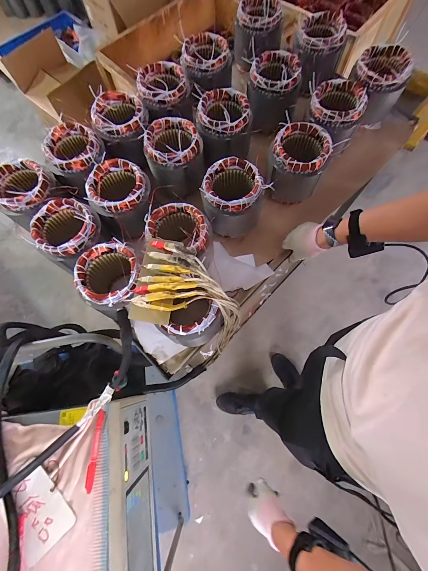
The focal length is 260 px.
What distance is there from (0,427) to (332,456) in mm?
677

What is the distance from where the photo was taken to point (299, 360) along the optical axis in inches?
56.96

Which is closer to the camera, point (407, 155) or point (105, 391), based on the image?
point (105, 391)

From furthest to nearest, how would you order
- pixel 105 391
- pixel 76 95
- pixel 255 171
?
pixel 76 95 → pixel 255 171 → pixel 105 391

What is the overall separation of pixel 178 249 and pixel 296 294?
130.6 cm

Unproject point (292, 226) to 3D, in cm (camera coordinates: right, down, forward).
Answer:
(23.0, -17.4, 77.5)

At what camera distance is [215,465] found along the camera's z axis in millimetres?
1296

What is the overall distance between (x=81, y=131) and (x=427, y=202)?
2.693 feet

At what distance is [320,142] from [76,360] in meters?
0.930

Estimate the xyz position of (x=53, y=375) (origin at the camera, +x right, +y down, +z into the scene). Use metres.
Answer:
(-0.471, 0.264, 0.772)

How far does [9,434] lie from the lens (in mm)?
545

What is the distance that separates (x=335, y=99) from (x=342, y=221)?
0.462 meters

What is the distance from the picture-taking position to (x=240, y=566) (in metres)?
1.253

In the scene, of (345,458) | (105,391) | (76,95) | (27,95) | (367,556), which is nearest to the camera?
(345,458)

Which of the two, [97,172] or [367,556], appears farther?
[367,556]

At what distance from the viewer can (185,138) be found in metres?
0.756

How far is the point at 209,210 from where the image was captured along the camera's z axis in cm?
66.8

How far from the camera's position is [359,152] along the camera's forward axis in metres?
0.820

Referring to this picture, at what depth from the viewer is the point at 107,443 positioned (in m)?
0.536

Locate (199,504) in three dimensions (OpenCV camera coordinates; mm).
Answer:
(-73, 1060, 1277)

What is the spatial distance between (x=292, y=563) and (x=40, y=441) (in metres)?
0.522

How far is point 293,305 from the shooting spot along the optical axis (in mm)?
1677
